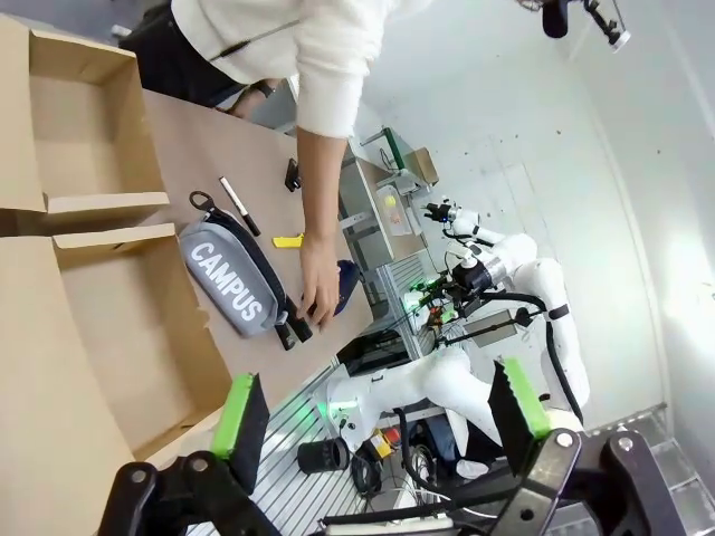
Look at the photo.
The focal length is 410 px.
What distance separates the grey pencil case located at 235,285 from the camera?
approx. 0.63 metres
What's the depth of point 184,74 in this frame?
approx. 0.70 metres
Tell me how far into the scene point 417,347 sits, measured from the camera.
approx. 2.03 metres
Would you say point 547,155 sits under 6 metres away from the camera? (yes/no)
yes
What's the camera depth reading for point 208,77?
approx. 0.73 metres
How much is the distance from point 184,74 to the grey pencil case located at 235,285?
approx. 0.45 metres
How far does the camera sit from point 385,190?
approx. 2.13 metres
What's the depth to point 248,213?
approx. 0.79 metres
